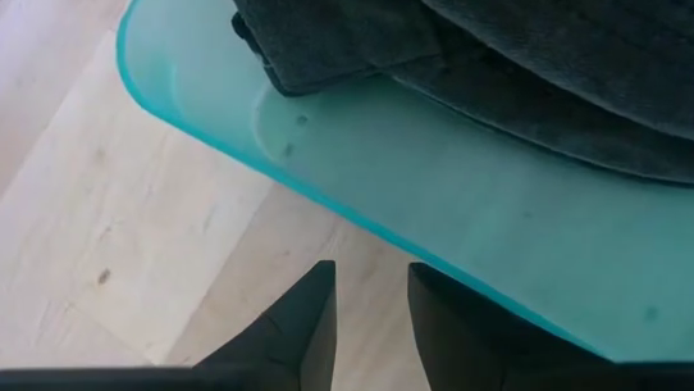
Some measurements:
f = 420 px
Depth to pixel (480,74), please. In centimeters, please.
13.0
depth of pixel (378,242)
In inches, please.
5.8
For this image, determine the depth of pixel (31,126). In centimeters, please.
16.1
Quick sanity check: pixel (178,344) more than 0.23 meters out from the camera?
No.
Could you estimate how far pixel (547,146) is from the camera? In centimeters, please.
13.9
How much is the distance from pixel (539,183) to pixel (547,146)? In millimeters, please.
13
